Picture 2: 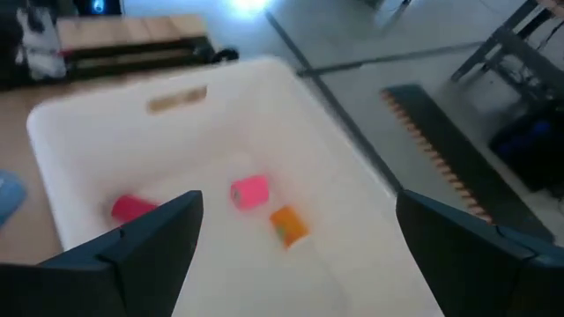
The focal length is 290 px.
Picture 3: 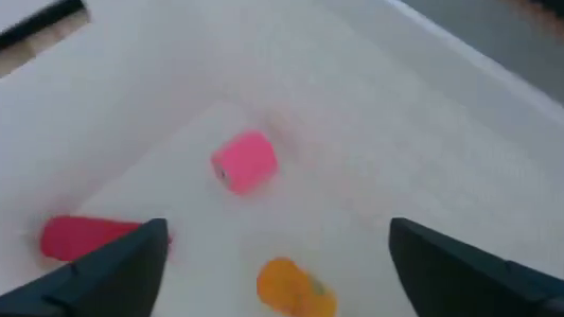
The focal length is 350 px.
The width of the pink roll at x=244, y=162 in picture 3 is 6.3 centimeters.
